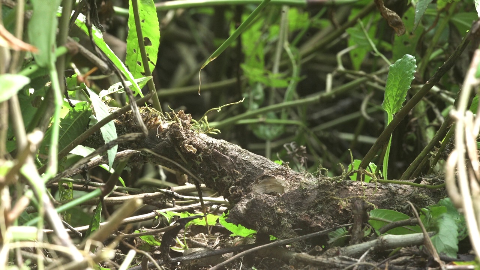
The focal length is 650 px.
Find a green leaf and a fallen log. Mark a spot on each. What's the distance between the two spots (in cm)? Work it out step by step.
Green leaf: at (107, 52), depth ~ 94.2 cm
Fallen log: at (262, 180), depth ~ 96.7 cm
Gap in the image plane ~ 29.4 cm
Depth gap = 96.7 - 94.2 = 2.5 cm
Straight-line distance = sqrt(gap in the image plane**2 + depth gap**2) = sqrt(29.4**2 + 2.5**2) = 29.5 cm
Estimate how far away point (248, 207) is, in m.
0.927
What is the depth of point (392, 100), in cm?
101.3
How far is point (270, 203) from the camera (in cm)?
93.1
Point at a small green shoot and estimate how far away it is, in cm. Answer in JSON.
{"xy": [356, 167], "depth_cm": 106.0}
